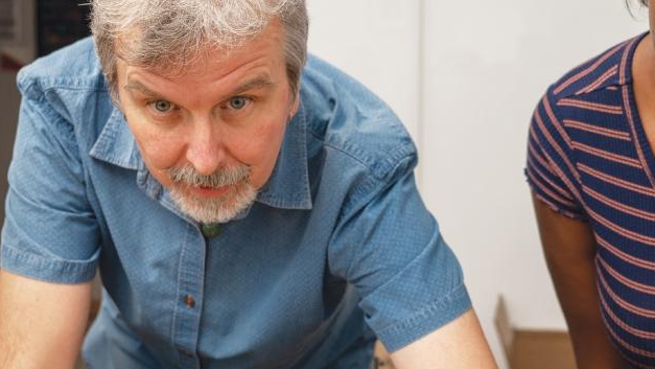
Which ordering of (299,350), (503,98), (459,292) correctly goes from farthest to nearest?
(503,98) > (299,350) > (459,292)

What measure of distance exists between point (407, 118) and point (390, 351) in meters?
1.62

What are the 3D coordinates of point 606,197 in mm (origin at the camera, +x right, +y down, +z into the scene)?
(282, 13, 1060)

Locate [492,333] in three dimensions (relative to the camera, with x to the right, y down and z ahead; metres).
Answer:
(0.40, 0.36, 2.53)

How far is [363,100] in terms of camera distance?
1.22 meters

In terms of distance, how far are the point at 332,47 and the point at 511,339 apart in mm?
848

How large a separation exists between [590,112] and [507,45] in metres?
1.49

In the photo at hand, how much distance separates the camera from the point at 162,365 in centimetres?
136

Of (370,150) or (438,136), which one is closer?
(370,150)

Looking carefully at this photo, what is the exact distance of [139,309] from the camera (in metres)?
1.23

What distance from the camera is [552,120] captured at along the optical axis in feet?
3.63

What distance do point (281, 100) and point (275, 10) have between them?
85 mm

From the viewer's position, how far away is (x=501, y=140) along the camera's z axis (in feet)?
8.44

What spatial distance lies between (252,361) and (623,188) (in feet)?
1.55

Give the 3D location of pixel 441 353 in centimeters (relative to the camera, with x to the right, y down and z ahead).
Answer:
(11, 16, 102)

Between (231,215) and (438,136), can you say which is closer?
(231,215)

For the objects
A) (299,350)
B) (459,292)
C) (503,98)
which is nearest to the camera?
(459,292)

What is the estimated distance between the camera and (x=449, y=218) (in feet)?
8.60

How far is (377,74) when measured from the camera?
2646 millimetres

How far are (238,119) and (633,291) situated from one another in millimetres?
435

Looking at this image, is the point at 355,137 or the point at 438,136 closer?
the point at 355,137

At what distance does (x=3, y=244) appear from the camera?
113cm

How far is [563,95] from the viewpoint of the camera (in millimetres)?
1110
